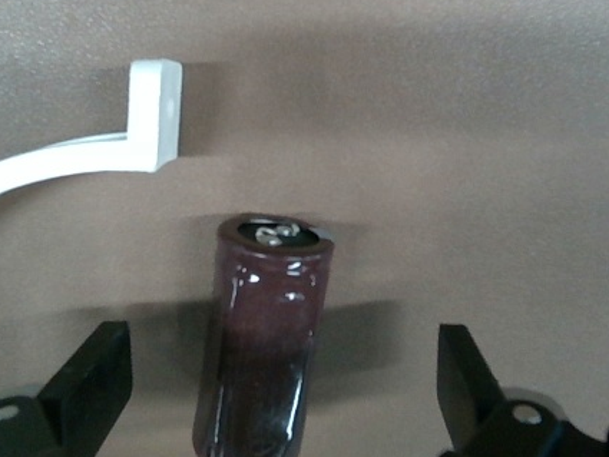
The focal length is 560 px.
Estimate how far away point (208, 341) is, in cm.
14.5
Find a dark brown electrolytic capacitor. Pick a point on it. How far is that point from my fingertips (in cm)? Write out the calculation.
Where the fingertips would meet: pixel (283, 358), depth ≈ 16.4 cm
Dark brown electrolytic capacitor: pixel (274, 257), depth ≈ 13.1 cm
Ahead = object depth - fingertip depth = 13.1 - 16.4 = -3.3 cm
Right of the fingertips ≈ 0.0 cm
Down from the fingertips ≈ -3.6 cm
Straight-line distance = √(ahead² + right² + down²) = √((-3.3)² + 0.0² + (-3.6)²) = 4.9 cm
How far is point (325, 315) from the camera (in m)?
0.163
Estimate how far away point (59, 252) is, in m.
0.152
